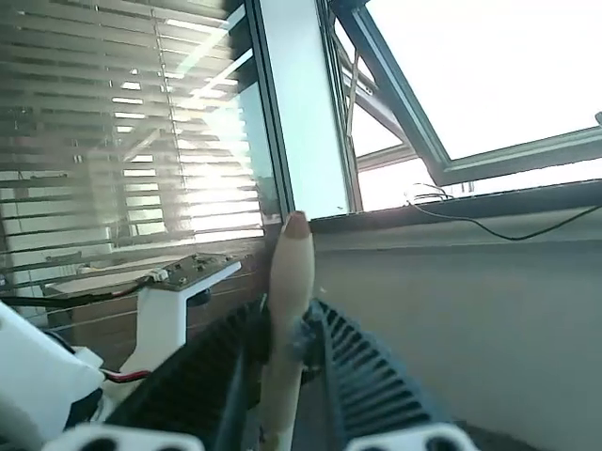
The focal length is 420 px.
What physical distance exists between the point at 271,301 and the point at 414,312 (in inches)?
20.39

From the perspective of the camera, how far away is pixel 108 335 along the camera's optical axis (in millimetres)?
612

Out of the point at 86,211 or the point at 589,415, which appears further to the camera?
the point at 86,211

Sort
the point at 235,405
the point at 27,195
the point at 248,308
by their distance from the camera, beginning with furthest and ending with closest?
the point at 27,195, the point at 248,308, the point at 235,405

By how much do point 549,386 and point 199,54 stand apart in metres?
0.730

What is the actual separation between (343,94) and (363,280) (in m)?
0.463

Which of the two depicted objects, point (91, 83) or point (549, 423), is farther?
point (91, 83)

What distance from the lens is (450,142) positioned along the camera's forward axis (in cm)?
92.3

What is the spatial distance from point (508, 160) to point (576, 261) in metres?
0.432

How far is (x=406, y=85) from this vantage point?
0.932m

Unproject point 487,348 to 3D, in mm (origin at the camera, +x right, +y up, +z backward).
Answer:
(217, -151, -527)

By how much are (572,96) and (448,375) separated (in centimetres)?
50.7

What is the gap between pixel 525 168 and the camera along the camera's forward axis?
796 mm

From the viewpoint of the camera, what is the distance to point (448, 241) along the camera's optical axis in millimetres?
506

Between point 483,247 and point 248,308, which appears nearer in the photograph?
point 248,308

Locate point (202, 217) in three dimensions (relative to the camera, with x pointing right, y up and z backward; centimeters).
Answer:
(-18.9, 1.5, -72.7)

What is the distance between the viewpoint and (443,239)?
51.0cm

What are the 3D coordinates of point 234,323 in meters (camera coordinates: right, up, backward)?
(-0.021, -0.026, -0.113)

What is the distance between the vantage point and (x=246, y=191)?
2.568 feet

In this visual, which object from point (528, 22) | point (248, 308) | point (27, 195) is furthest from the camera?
point (528, 22)

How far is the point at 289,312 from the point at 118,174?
62.1 cm

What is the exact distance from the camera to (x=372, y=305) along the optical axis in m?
0.670

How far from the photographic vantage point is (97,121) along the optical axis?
2.124 feet
